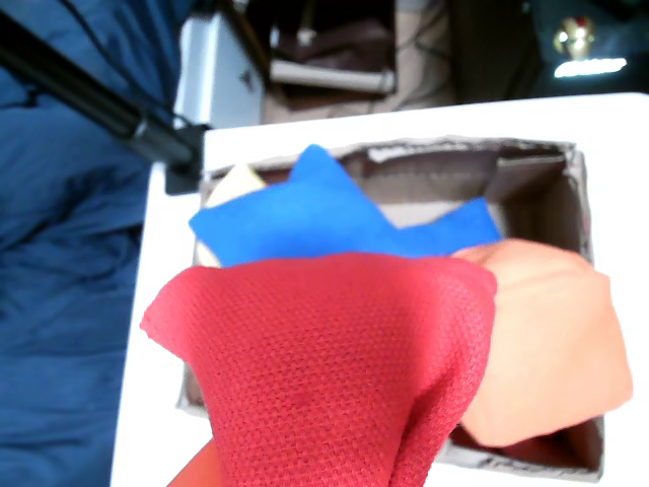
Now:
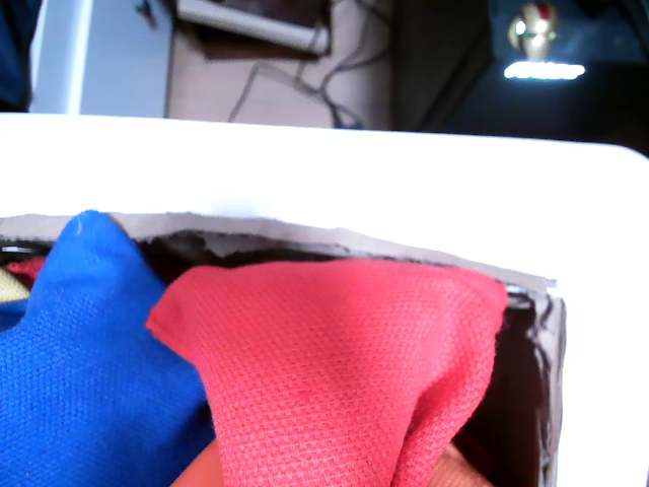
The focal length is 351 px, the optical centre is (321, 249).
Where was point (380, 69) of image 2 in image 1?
[444, 99]
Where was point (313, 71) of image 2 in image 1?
[382, 108]
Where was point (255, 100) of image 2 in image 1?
hidden
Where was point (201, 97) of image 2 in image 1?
hidden
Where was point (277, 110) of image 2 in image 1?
hidden
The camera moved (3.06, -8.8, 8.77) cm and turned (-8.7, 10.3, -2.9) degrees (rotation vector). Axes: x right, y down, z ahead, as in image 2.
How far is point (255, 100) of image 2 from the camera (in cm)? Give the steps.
Same point in image 1: hidden, so can't triangulate
Estimated depth ≈ 53.1 cm
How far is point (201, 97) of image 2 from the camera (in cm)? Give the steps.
Same point in image 1: hidden, so can't triangulate
Estimated depth ≈ 53.8 cm
